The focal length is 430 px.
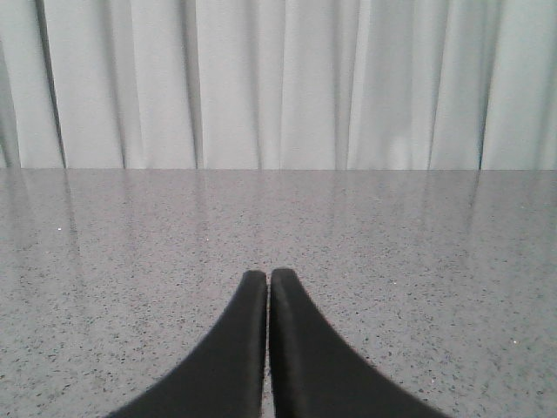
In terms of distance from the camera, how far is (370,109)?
747 mm

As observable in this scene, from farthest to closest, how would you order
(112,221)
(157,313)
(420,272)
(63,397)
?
(112,221)
(420,272)
(157,313)
(63,397)

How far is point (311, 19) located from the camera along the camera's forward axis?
2.307 feet

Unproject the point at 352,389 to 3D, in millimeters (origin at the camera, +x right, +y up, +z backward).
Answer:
(13, -30, -64)

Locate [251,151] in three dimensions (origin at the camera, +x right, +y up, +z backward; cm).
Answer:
(-2.5, 7.0, -78.5)

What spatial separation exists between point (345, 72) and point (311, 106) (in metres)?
0.08

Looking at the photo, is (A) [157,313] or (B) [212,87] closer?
(A) [157,313]

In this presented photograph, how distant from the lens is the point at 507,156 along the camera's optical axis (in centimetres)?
76.4

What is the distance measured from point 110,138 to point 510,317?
26.67 inches

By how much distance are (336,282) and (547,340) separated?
168mm

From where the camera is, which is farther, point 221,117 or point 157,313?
point 221,117

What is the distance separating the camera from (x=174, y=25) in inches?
28.06

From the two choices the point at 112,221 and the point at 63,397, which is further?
the point at 112,221

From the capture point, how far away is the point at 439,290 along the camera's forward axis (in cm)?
38.7

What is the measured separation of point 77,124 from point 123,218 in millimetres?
298

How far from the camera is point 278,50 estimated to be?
0.73 meters

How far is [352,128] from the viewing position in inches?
29.84

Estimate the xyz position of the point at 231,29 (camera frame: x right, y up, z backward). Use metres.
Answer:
(-0.057, 0.265, -0.714)

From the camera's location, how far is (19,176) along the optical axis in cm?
75.7

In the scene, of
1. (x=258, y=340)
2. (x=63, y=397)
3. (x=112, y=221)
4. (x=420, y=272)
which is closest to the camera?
(x=258, y=340)

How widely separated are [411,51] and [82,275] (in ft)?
2.03

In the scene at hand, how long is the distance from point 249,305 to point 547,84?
81.3 cm

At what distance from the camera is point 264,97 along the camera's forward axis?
765 mm
